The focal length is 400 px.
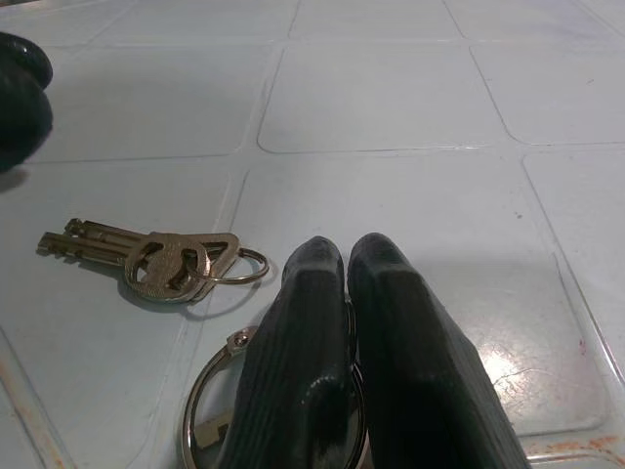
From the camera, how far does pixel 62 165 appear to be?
15.3cm

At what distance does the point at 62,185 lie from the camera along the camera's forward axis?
0.146m

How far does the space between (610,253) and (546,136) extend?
6.7 cm

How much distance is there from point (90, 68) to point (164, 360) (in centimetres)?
17.4

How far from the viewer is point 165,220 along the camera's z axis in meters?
0.134

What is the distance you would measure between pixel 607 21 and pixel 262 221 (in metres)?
0.294

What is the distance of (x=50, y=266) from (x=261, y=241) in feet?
0.216

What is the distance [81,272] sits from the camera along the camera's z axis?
0.397 feet

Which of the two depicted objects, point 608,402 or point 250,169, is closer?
point 608,402

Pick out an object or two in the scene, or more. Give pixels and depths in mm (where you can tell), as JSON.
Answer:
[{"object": "larger steel ring", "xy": [210, 405]}, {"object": "keys", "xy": [146, 262], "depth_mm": 121}]

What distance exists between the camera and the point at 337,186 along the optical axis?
0.146 metres

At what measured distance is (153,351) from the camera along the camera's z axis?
10.4 cm

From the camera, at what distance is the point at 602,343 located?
0.340ft

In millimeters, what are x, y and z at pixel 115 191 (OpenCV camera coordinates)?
(-71, -13, 143)

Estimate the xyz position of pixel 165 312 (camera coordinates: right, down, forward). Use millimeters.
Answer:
(-41, 24, 112)

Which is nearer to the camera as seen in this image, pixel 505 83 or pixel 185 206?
pixel 185 206

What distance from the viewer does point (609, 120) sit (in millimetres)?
180

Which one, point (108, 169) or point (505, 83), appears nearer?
point (108, 169)
